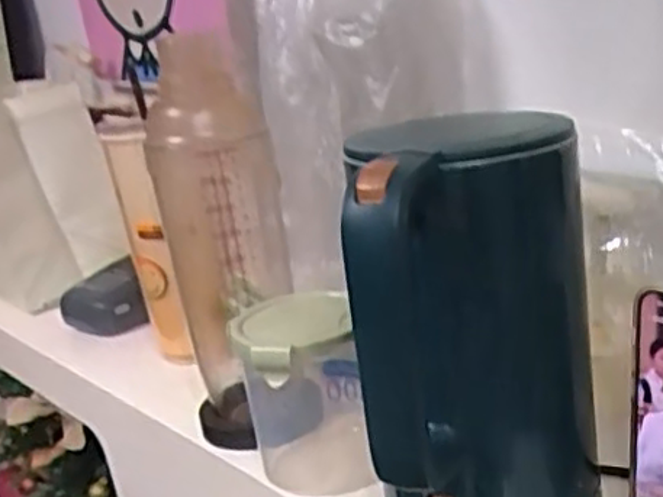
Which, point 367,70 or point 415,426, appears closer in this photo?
point 415,426

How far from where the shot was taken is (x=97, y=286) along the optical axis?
0.999 metres

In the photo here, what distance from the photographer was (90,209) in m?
1.108

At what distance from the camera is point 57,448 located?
1331 mm

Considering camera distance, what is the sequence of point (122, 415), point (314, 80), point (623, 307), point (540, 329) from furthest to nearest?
point (122, 415), point (314, 80), point (623, 307), point (540, 329)

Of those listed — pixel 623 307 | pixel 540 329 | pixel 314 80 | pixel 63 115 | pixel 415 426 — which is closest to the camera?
pixel 415 426

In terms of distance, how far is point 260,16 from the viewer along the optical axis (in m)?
0.725

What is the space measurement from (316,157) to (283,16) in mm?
105

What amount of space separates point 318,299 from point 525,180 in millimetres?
231

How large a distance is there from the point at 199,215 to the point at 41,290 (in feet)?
1.686

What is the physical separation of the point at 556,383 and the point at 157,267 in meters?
0.443

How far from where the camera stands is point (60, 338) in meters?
1.023

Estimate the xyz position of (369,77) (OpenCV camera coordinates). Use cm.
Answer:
(2.9, -12.3, 63.1)

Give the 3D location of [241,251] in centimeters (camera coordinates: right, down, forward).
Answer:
(-6.4, 0.4, 65.0)

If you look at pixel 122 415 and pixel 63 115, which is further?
pixel 63 115

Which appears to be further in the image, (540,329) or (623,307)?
(623,307)

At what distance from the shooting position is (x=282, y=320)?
591 mm

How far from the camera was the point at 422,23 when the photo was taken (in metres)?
0.633

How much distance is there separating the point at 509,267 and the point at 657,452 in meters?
0.130

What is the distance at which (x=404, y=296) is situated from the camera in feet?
1.347

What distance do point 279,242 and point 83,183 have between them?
46.3cm

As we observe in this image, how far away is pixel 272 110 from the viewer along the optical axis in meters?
0.691

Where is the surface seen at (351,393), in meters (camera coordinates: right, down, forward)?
(0.017, 0.114, 0.661)
